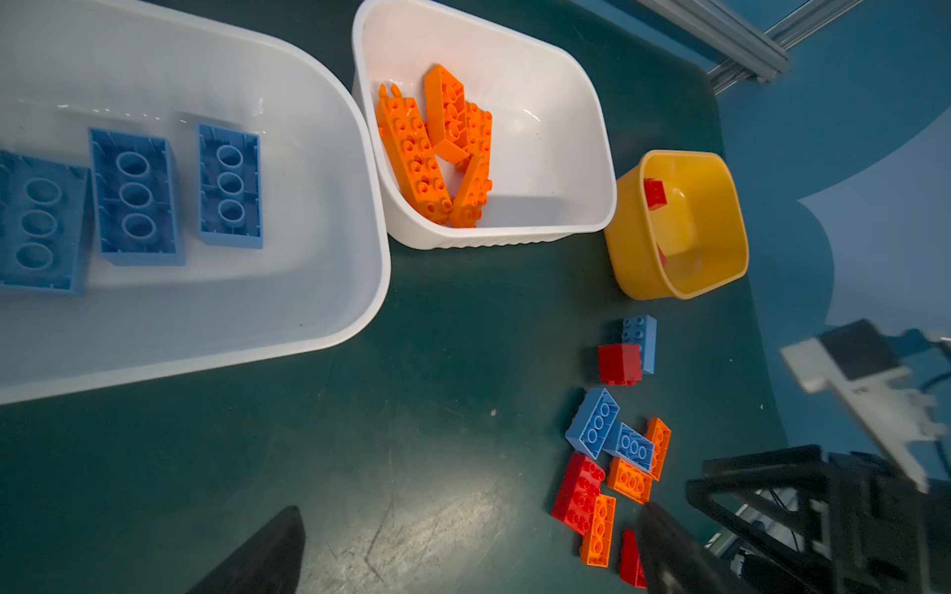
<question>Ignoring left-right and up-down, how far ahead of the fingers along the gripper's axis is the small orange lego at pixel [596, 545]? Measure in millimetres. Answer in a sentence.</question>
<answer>The fingertips would come level with the small orange lego at pixel [596, 545] after a forward move of 141 mm.</answer>
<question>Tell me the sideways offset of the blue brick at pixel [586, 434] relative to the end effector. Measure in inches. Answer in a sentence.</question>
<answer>To line the gripper up with the blue brick at pixel [586, 434], it needs to move 4.6 in to the right.</answer>
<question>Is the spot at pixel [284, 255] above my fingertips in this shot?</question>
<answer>Yes.</answer>
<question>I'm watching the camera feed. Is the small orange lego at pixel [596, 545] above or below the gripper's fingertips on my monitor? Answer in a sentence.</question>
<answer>The small orange lego at pixel [596, 545] appears below the gripper's fingertips in the 2D image.</answer>
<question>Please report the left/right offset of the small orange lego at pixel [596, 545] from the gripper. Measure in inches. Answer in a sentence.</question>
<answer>Taken left-right from the claw, the small orange lego at pixel [596, 545] is located 5.1 in to the right.</answer>
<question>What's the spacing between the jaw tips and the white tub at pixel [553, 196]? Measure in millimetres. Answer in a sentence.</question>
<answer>The separation between the fingertips and the white tub at pixel [553, 196] measures 338 mm.</answer>
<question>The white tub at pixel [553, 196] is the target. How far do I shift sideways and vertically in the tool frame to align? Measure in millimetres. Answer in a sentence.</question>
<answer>In the gripper frame, pointing the fingers straight at the white tub at pixel [553, 196] calls for a shift of 93 mm to the right and 31 mm up.</answer>
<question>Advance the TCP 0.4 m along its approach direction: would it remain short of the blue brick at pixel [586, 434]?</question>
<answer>No</answer>
